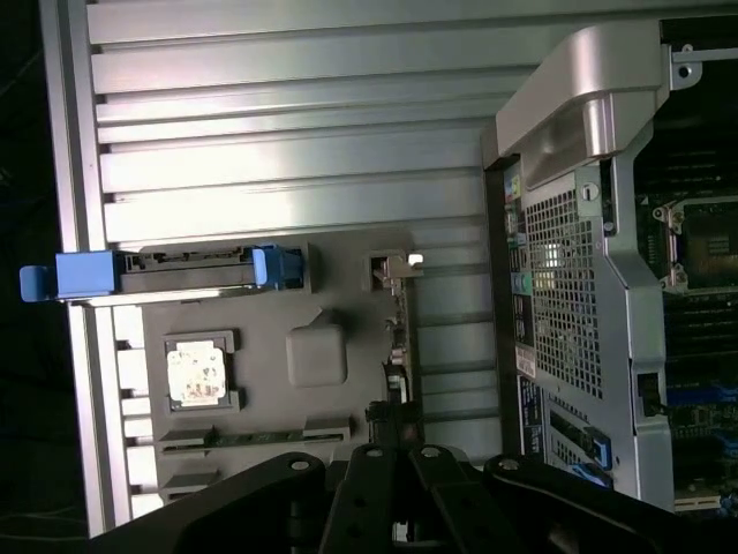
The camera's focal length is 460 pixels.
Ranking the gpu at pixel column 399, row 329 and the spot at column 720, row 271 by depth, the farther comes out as the spot at column 720, row 271.
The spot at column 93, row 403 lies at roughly 36.8 centimeters from the camera.
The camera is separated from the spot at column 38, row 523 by 124.3 centimeters.
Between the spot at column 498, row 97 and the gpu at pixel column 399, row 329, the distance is 21.1 centimeters.
